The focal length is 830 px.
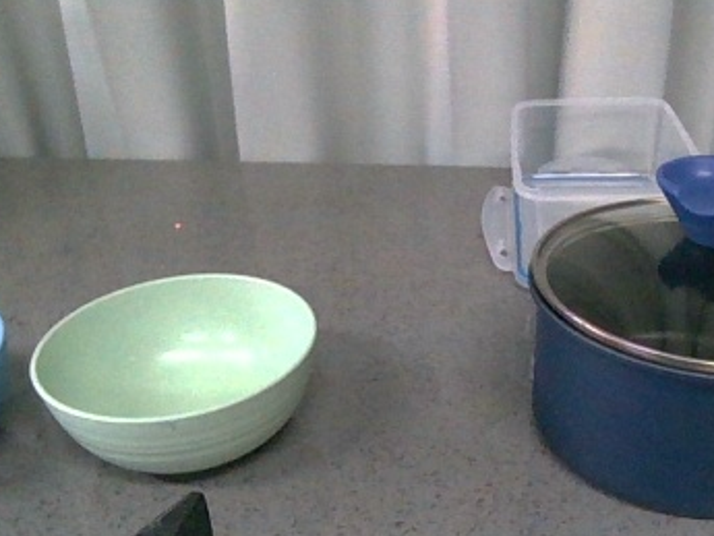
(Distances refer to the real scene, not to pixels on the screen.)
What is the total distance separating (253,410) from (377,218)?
1.059 ft

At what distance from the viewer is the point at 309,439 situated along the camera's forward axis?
421 millimetres

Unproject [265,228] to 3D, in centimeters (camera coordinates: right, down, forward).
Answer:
(-6.9, -3.0, 66.6)

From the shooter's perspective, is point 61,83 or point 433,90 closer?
point 433,90

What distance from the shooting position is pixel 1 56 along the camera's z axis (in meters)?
0.806

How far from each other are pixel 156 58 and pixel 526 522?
1.868 feet

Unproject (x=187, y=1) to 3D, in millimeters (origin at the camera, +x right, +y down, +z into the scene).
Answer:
(-146, -233, 766)

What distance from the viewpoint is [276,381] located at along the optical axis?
37.8cm

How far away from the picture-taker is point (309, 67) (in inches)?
29.79

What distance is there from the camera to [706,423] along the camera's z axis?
313mm

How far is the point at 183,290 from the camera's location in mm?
472

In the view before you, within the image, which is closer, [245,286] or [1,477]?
[1,477]

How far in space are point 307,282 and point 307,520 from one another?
0.235 meters

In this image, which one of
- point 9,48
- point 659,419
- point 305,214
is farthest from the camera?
point 9,48

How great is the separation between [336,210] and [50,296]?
22.7cm

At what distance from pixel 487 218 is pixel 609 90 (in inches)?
6.84

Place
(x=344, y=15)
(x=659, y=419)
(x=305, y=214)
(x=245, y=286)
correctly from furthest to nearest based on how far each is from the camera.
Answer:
(x=344, y=15)
(x=305, y=214)
(x=245, y=286)
(x=659, y=419)

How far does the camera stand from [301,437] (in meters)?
0.424

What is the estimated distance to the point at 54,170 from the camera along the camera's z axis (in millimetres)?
807

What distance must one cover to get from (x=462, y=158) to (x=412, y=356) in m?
0.329

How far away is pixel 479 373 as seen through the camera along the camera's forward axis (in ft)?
1.526

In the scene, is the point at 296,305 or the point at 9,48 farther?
the point at 9,48

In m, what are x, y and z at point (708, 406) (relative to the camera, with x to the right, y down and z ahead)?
(0.139, 0.055, 0.309)
